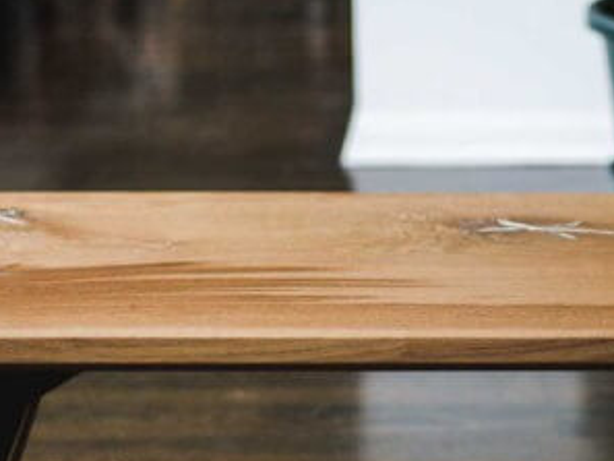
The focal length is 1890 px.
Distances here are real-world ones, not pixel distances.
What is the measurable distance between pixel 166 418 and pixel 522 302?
35.8 inches

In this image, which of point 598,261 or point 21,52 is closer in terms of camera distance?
point 598,261

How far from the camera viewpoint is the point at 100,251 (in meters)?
1.82

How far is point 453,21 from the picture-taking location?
11.4 ft

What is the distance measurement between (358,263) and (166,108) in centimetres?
224

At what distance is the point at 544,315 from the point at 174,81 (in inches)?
105

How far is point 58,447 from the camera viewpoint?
2.38 meters

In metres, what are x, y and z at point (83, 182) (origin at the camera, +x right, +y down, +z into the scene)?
(-0.40, -0.09, 3.50)

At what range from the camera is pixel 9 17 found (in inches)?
190

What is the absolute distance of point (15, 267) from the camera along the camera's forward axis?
1.78 metres

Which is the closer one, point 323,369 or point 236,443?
point 323,369

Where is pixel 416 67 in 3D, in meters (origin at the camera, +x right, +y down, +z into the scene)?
(0.20, -0.30, 3.53)

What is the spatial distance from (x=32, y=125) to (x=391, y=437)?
5.62 feet

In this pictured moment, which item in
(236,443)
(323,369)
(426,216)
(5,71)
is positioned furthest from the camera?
(5,71)

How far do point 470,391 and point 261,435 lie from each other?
0.30 meters

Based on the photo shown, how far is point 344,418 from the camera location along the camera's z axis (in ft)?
7.98

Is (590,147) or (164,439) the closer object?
(164,439)

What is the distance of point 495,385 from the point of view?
8.29ft

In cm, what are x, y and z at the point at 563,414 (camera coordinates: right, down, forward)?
(33, 24, 242)

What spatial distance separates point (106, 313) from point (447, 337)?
0.97 feet

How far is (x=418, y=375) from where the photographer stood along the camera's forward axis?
8.44 feet

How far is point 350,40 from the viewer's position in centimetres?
451

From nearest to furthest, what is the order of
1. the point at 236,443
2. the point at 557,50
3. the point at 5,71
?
the point at 236,443
the point at 557,50
the point at 5,71
